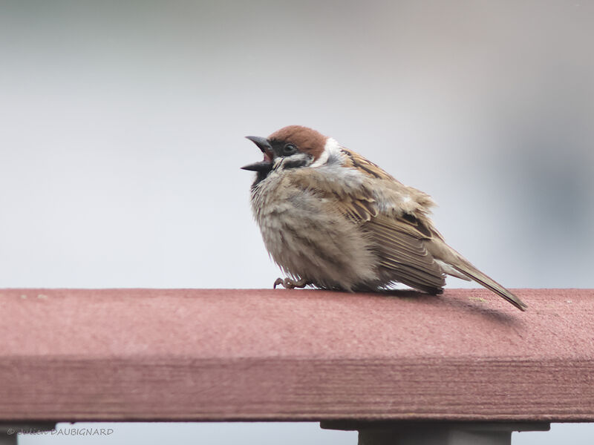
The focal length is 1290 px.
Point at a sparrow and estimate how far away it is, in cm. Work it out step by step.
Pixel: (348, 221)
Opposite edges: (246, 165), (522, 310)
Apparent size = √((522 − 246)² + (310 − 165)²) = 312 px
Actual size ≈ 12.3 cm
Depth = focal length × actual size / apparent size = 1290 × 12.3 / 312 = 50.9 cm
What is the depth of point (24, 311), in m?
0.36
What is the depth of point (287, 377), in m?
0.36
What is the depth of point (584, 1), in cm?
69.4
